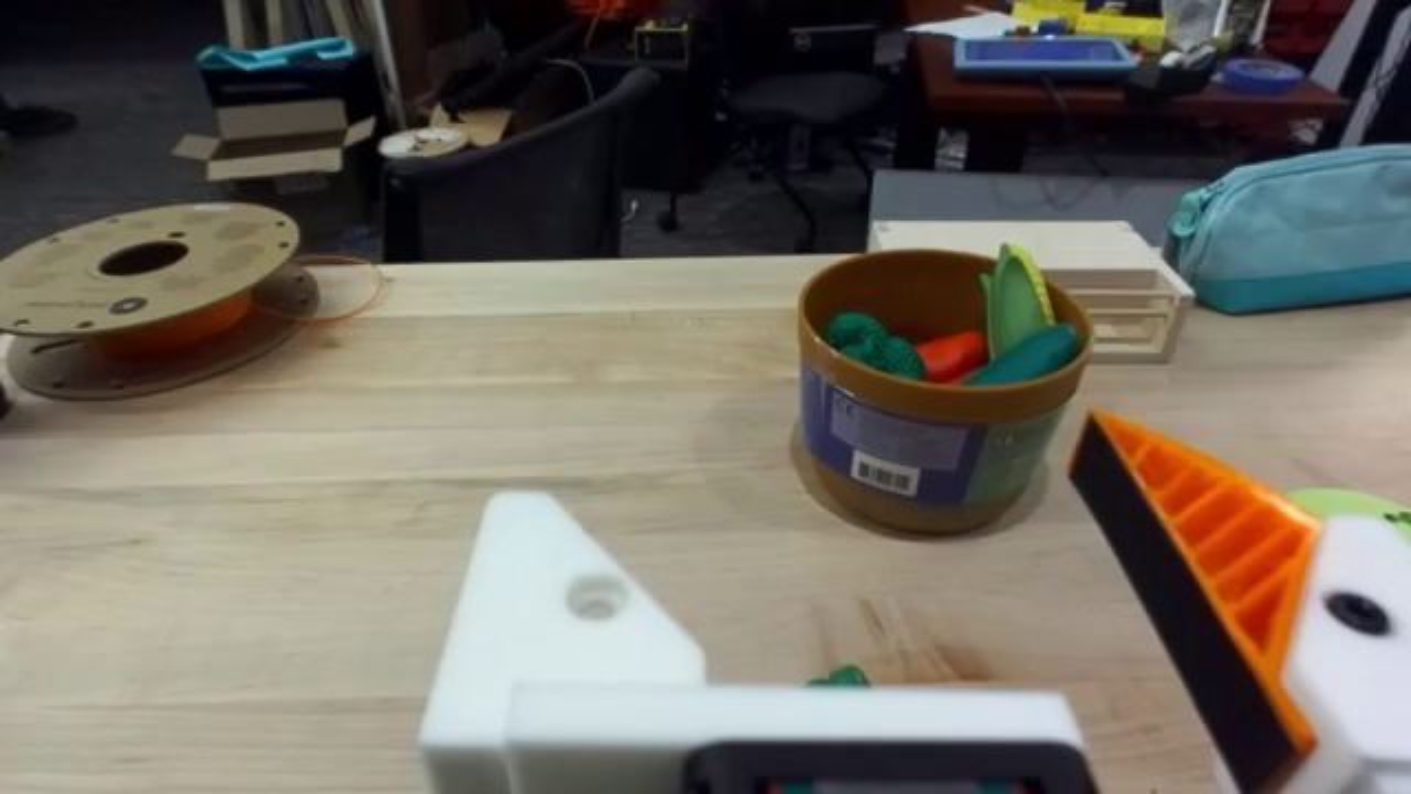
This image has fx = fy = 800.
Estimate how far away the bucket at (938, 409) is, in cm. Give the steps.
True size ≈ 12.0 cm
Edges: (801, 386), (1070, 399)
Size in pixels = √((1070 - 801)² + (399 - 386)²) = 269 px
Distance from the camera = focal length × true size / size in pixels = 800 × 12.0 / 269 = 35.7 cm
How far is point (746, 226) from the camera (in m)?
2.83
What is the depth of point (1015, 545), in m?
0.40
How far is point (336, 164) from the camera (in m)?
2.65
